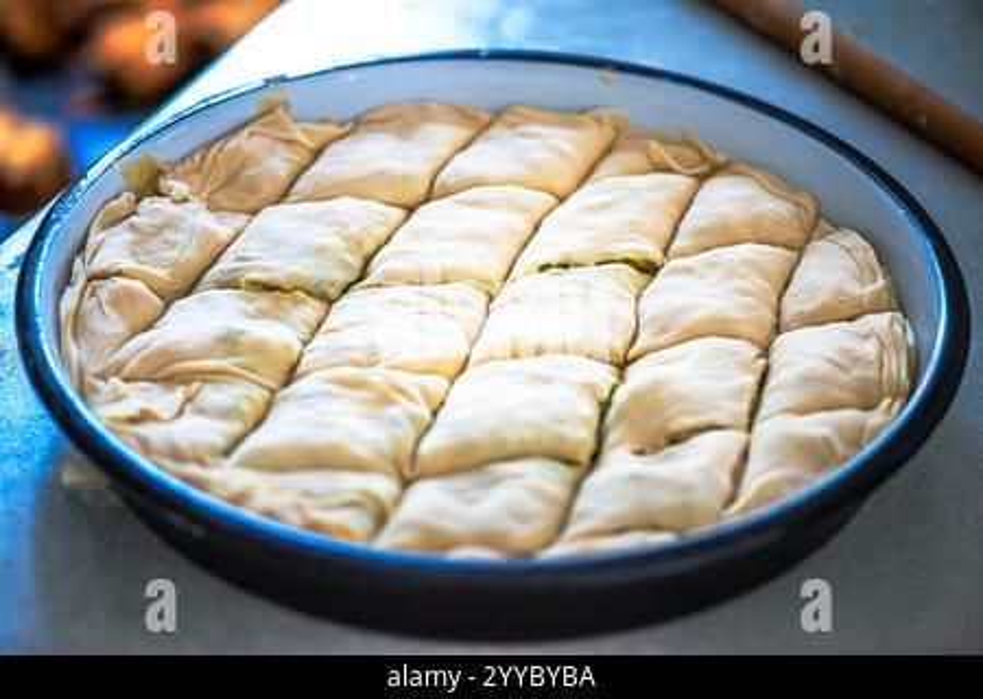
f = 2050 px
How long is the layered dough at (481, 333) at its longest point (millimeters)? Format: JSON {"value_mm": 345}
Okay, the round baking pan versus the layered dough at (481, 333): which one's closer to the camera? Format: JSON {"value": "round baking pan"}
